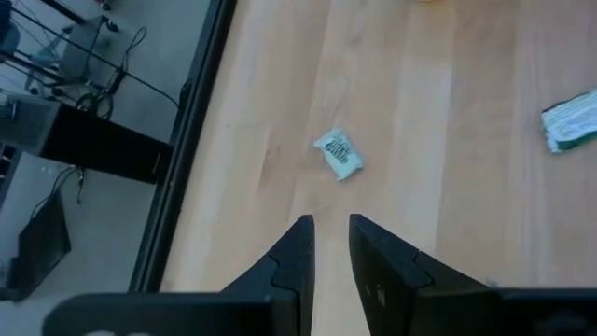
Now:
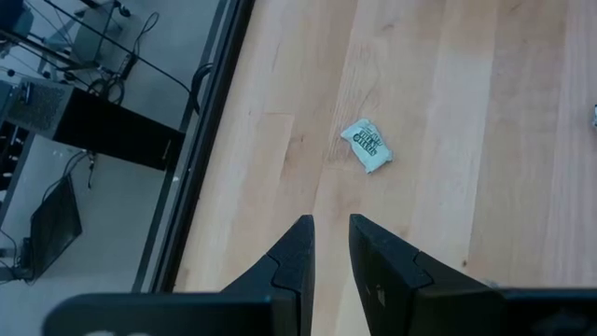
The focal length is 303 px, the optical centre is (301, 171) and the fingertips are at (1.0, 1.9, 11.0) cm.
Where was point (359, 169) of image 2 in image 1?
[331, 177]
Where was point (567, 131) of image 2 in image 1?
[520, 134]
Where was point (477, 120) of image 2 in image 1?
[439, 128]
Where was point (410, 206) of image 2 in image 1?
[380, 211]
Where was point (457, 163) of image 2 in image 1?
[423, 169]
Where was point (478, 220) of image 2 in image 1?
[443, 222]
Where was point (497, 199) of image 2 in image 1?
[461, 201]
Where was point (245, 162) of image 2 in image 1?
[225, 173]
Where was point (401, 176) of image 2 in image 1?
[371, 183]
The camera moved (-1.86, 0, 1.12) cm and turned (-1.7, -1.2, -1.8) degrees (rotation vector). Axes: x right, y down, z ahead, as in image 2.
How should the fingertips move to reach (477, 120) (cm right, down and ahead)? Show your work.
In image 1: (439, 128)
Lens distortion: small
Without the rotation = (439, 128) rotated by (1.7, 1.2, 1.8) degrees = (449, 123)
Disparity in x = 449 - 477 = -28 px
Pixels from centre = 449 - 301 = 148 px
Depth = (focal length * move right - pixels from centre * move ahead) / disparity = (303 * (-1.86) - 148 * 1.12) / (-28) = (-563.58 - 165.76) / (-28) = -729.34 / (-28) = 26.0 cm
Right of the camera = (x - centre x) * depth / focal length = (477 - 301) * 26.0 / 303 = 15.1 cm
Down from the camera = (y - centre y) * depth / focal length = (120 - 171) * 26.0 / 303 = -4.4 cm
From the fingertips = (right, down, depth) - fingertips = (15.1, -4.4, 26.0) - (1.0, 1.9, 11.0) = (14.1, -6.3, 15.0) cm
Would closing now pinch that exact spot? no
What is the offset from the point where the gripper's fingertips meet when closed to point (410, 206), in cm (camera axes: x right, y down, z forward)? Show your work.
In image 1: (380, 211)
Lens distortion: small
Without the rotation = (380, 211) rotated by (1.7, 1.2, 1.8) degrees = (385, 205)
Disparity in x = 385 - 410 = -25 px
Pixels from centre = 385 - 301 = 84 px
Depth = (focal length * move right - pixels from centre * move ahead) / disparity = (303 * (-1.86) - 84 * 1.12) / (-25) = (-563.58 - 94.08) / (-25) = -657.66 / (-25) = 26.3 cm
Right of the camera ≈ 9.6 cm
Down from the camera ≈ 3.1 cm
From the fingertips = (right, down, depth) - fingertips = (9.6, 3.1, 26.3) - (1.0, 1.9, 11.0) = (8.6, 1.2, 15.3) cm
Would closing now pinch that exact spot? no
